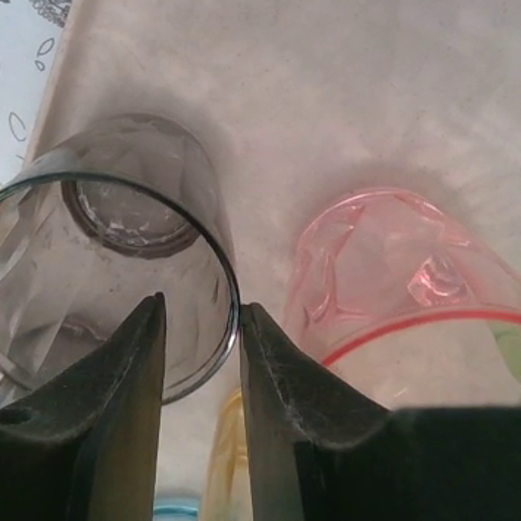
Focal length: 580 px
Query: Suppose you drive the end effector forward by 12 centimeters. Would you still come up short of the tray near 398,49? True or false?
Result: false
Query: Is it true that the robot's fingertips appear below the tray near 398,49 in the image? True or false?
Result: true
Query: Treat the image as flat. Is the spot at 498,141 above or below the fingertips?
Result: above
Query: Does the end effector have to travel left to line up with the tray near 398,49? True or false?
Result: false
